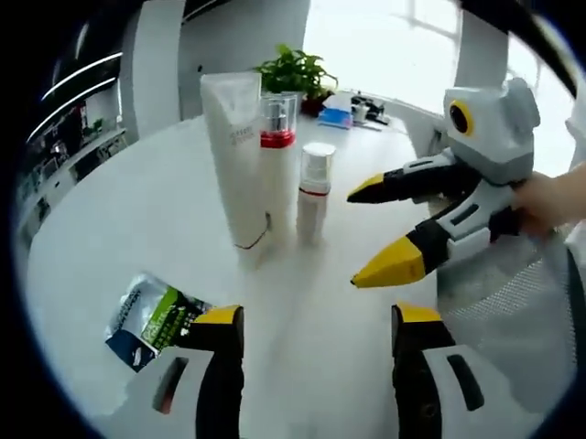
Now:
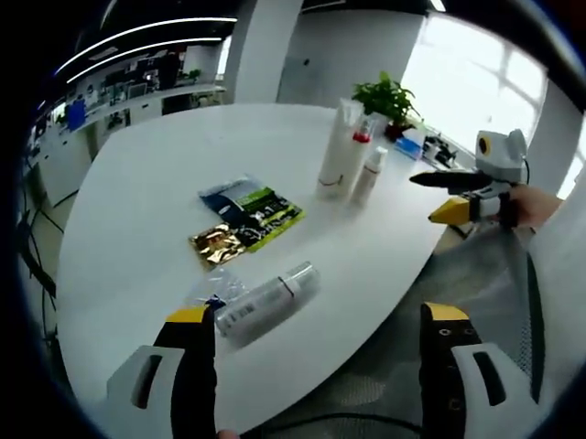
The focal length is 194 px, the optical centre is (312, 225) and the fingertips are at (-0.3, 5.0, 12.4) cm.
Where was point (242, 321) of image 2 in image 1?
out of view
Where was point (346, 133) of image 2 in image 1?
[242, 144]
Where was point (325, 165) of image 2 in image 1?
[230, 221]
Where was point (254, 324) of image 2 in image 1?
out of view
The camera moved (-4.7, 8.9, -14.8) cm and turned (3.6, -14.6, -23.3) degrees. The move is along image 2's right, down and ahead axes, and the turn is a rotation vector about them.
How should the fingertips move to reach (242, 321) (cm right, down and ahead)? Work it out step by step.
Match in image 1: out of view, so can't triangulate
Estimated depth ≈ 15.3 cm
Right of the camera ≈ -6.4 cm
Down from the camera ≈ 8.8 cm
From the fingertips = (right, down, depth) - fingertips = (-6.4, 8.8, 15.3) - (-0.3, 5.0, 12.4) = (-6.1, 3.8, 2.9) cm
Would closing now pinch that exact spot? no
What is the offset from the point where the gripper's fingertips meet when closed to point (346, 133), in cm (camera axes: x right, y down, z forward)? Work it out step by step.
Match in image 1: (242, 144)
Lens distortion: too large to triangulate
Estimated depth ≈ 28.5 cm
Right of the camera ≈ 5.5 cm
Down from the camera ≈ -14.7 cm
From the fingertips = (right, down, depth) - fingertips = (5.5, -14.7, 28.5) - (-0.3, 5.0, 12.4) = (5.8, -19.7, 16.1) cm
Would closing now pinch that exact spot? no
